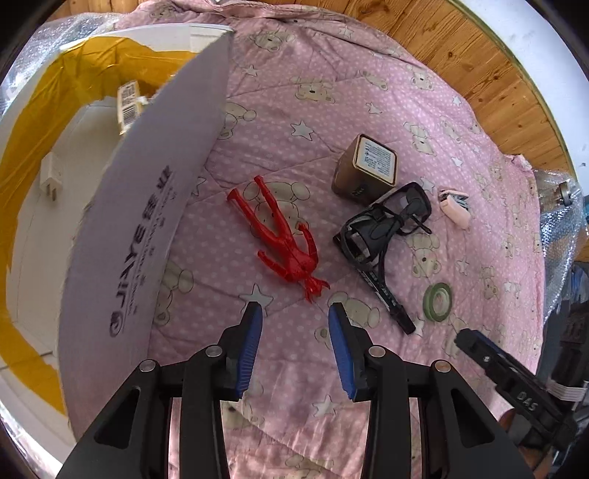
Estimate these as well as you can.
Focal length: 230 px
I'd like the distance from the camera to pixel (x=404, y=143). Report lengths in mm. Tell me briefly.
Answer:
264 millimeters, roughly.
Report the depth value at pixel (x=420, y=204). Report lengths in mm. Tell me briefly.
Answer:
Looks like 223 millimeters.
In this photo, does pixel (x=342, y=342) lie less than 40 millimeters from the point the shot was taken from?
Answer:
no
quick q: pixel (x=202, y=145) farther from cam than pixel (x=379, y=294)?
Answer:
no
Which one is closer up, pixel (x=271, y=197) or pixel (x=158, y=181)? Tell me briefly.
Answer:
Pixel (x=158, y=181), it seems.
